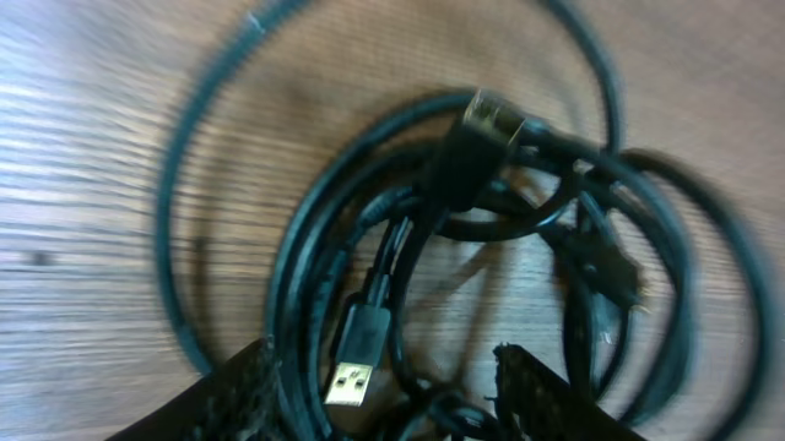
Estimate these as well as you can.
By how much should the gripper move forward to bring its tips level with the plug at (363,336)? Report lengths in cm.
1.9 cm
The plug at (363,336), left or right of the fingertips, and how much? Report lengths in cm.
0.8 cm to the left
